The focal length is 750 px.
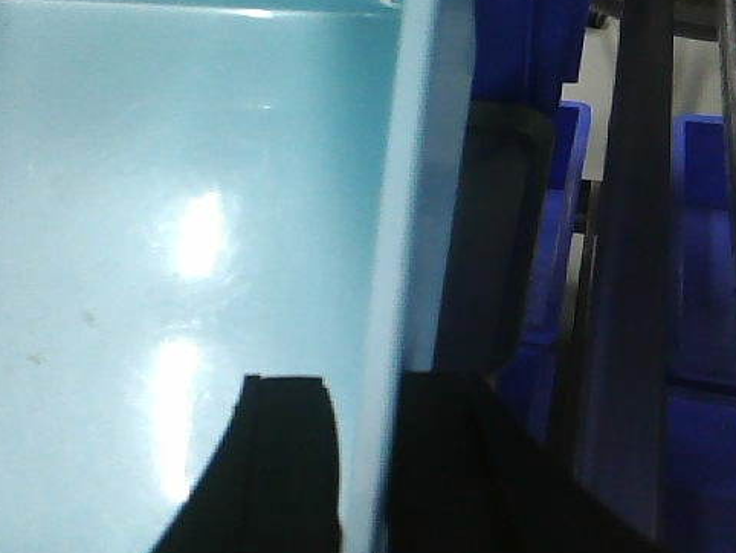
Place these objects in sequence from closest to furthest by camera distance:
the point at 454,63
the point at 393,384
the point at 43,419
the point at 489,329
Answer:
the point at 393,384
the point at 454,63
the point at 43,419
the point at 489,329

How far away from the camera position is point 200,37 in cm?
22.7

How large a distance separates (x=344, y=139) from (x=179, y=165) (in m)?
0.049

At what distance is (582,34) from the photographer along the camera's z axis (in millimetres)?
501

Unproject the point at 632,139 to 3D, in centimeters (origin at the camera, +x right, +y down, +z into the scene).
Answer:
(17.1, -8.8, 49.0)

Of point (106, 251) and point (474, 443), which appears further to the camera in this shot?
point (106, 251)

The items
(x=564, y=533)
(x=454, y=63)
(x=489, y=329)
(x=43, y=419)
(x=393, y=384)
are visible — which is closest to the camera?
(x=564, y=533)

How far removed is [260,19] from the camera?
23.0cm

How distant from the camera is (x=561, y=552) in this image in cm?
7.2

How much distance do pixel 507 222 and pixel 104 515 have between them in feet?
1.086

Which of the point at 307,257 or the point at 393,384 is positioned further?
the point at 307,257

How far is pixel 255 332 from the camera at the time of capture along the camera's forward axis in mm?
212

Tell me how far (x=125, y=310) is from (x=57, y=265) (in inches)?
0.94

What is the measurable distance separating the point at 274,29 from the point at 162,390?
0.369 feet

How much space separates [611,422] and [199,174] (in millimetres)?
245

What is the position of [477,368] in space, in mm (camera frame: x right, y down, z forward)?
(61, 52, 433)

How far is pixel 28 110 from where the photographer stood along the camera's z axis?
0.722 feet

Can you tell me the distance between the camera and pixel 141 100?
0.223m

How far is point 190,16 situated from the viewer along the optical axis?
8.98 inches

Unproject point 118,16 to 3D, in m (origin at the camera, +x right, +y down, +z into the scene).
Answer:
(-0.076, -0.079, 0.226)

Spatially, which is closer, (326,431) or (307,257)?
(326,431)

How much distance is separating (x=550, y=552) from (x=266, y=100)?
0.590ft

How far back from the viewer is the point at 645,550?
73 mm
